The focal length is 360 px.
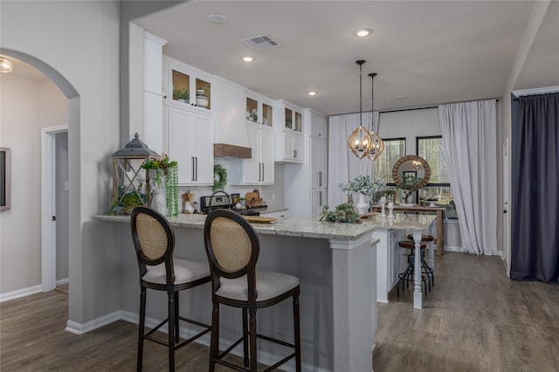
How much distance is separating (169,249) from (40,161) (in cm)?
316

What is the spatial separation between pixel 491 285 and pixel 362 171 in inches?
133

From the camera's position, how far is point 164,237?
2.33m

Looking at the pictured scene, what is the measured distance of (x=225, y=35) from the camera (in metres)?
3.61

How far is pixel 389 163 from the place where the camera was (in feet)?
24.3

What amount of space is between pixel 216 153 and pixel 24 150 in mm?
2237

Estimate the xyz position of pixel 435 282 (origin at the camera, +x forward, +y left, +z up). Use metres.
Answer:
(4.70, -2.01, -1.24)

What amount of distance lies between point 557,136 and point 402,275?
2.64 metres

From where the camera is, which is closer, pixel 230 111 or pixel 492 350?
pixel 492 350

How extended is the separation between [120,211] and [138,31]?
171 cm

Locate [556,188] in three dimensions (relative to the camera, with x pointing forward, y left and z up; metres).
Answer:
(4.62, -3.51, -0.03)

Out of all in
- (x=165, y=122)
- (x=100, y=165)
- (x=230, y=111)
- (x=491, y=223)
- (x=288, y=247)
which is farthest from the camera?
(x=491, y=223)

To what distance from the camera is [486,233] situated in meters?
6.45

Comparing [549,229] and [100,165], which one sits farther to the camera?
[549,229]

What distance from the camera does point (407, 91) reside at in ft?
18.7

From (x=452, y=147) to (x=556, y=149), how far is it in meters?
2.06

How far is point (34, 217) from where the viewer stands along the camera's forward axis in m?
4.41

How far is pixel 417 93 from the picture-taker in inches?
232

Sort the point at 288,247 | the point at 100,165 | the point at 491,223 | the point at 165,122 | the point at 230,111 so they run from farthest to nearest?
1. the point at 491,223
2. the point at 230,111
3. the point at 165,122
4. the point at 100,165
5. the point at 288,247

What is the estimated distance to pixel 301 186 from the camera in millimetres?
7074

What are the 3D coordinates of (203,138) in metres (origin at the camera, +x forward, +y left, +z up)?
(4.67, 0.98, 0.61)

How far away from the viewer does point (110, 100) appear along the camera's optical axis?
133 inches

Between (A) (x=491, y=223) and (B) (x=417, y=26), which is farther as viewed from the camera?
(A) (x=491, y=223)
